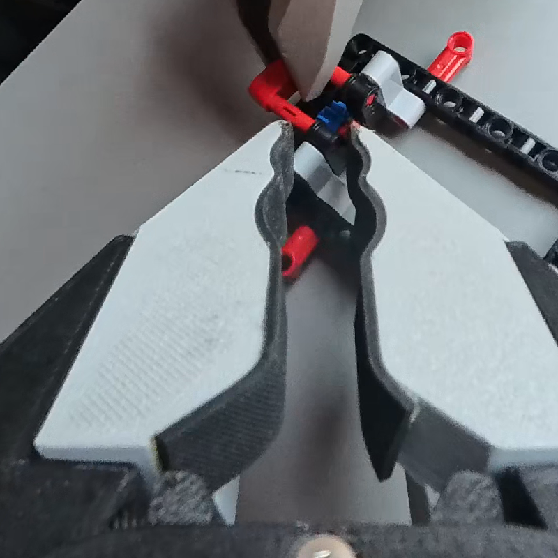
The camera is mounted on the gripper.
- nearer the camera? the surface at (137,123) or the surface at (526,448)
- the surface at (526,448)
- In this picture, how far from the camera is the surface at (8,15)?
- 205 millimetres
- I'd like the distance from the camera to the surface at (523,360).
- 75 millimetres
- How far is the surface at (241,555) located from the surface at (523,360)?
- 43 millimetres
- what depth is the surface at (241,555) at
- 56 millimetres
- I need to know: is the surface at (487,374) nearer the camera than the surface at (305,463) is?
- yep
